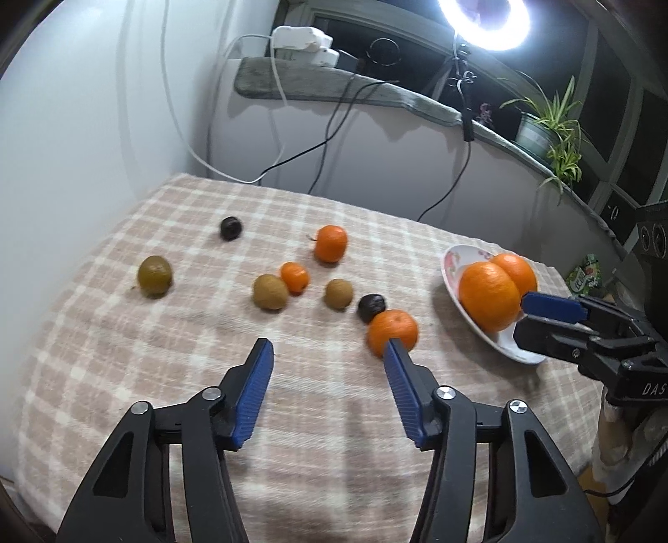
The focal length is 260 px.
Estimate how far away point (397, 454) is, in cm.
13.8
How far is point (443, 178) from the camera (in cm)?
48.2
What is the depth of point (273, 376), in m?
0.163
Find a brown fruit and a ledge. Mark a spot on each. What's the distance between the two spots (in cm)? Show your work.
Brown fruit: at (270, 291), depth ≈ 19.4 cm
Ledge: at (304, 82), depth ≈ 35.5 cm
Difference across the image ≈ 35.5 cm
Depth difference = 35.5 - 19.4 = 16.1 cm
Total distance = sqrt(difference across the image^2 + depth difference^2) = sqrt(35.5^2 + 16.1^2) = 39.0 cm
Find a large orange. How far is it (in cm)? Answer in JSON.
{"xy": [488, 293], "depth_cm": 19.7}
